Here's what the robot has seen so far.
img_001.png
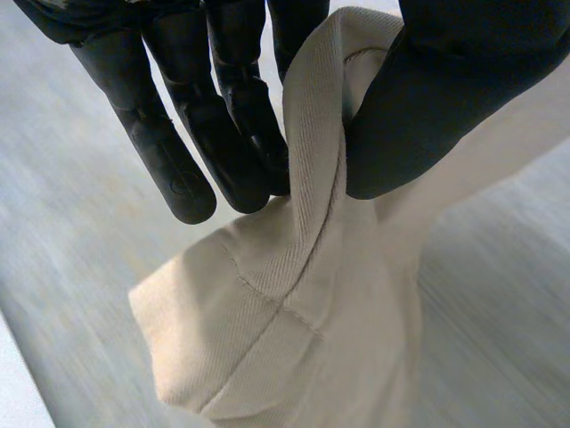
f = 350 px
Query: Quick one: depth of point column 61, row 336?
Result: roughly 56 cm
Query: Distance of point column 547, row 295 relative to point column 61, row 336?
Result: roughly 77 cm
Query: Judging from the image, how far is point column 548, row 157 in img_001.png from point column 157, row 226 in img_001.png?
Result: roughly 69 cm
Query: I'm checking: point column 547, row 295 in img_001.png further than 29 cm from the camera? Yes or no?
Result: yes
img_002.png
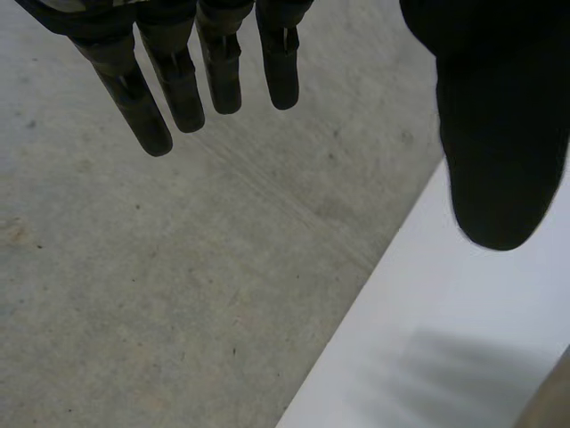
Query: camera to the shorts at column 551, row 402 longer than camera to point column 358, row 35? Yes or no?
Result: no
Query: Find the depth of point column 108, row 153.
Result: roughly 46 cm
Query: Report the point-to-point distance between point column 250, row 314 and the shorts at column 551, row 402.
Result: roughly 33 cm
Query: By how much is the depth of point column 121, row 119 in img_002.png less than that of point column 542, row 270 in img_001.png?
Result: 7 cm
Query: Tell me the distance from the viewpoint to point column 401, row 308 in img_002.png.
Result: roughly 39 cm
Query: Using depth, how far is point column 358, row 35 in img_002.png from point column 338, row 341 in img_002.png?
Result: roughly 49 cm
